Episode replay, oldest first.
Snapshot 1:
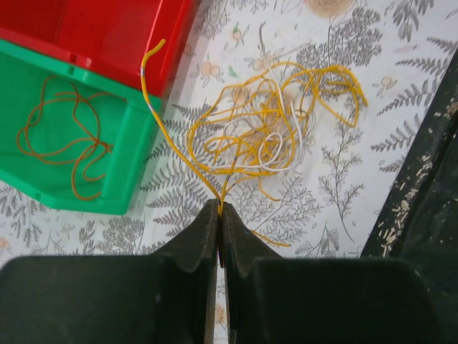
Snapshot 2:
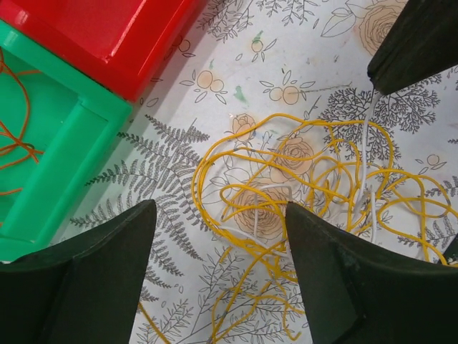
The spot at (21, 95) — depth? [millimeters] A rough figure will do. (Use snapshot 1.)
311mm
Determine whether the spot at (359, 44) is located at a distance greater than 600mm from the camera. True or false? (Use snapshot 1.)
false
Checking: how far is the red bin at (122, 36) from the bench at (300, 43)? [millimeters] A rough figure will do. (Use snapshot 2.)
117mm
